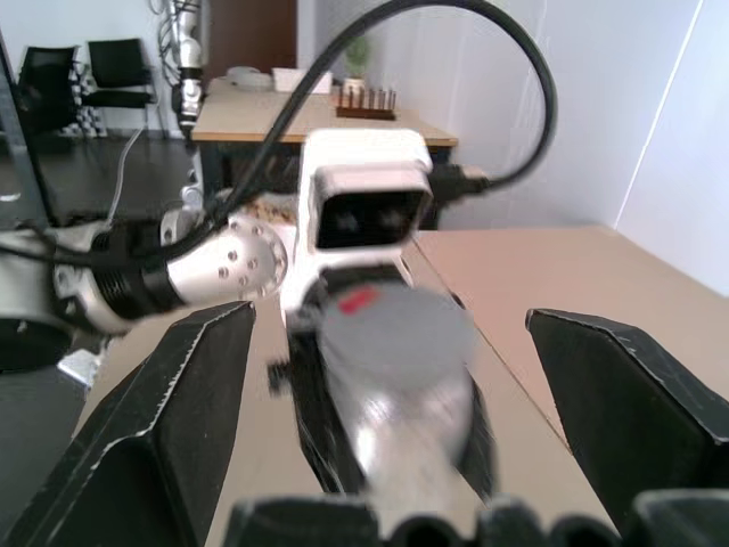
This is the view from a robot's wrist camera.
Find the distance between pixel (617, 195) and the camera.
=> 31.9 inches.
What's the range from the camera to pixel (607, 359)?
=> 3.0 inches.
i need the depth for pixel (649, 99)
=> 29.3 inches.
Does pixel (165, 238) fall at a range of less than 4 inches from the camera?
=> Nope.
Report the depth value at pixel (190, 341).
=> 2.9 inches.
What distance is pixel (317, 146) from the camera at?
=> 6.4 inches.
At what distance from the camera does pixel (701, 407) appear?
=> 2.4 inches.
